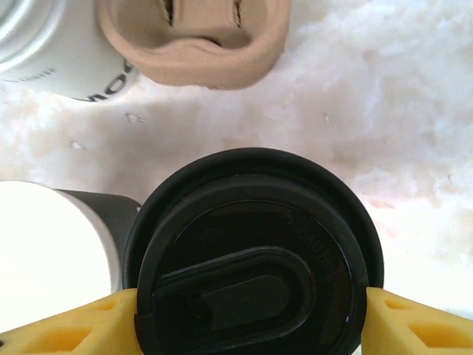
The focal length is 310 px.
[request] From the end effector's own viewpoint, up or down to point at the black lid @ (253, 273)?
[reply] up
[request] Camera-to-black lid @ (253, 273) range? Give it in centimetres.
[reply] 8.9 cm
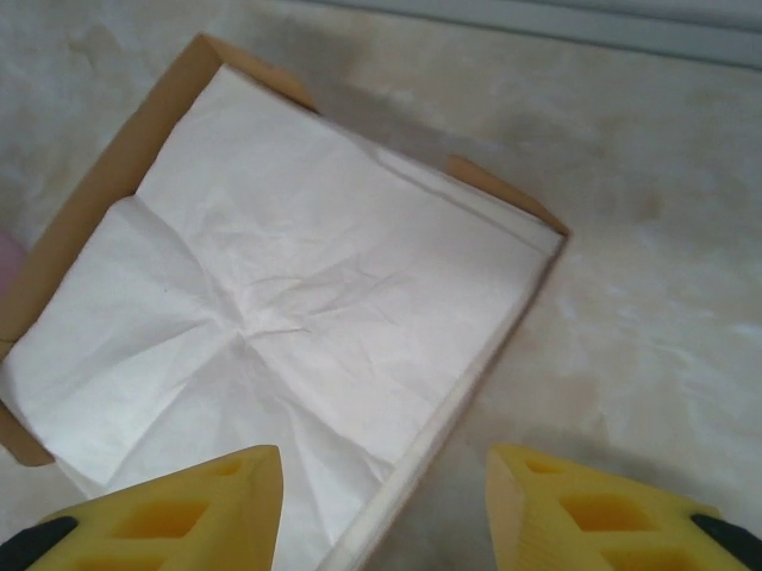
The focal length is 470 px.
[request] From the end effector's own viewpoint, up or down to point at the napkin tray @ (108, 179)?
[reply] up
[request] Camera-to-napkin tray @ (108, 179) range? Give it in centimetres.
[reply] 23.6 cm
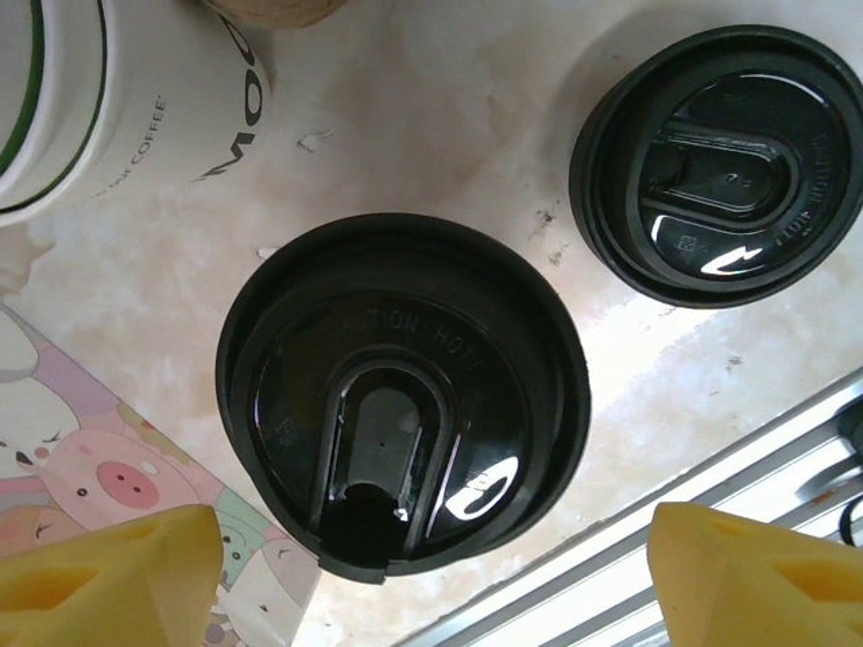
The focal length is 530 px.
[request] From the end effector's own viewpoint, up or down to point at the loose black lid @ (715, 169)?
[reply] up
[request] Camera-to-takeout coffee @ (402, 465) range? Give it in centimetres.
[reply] 11.3 cm
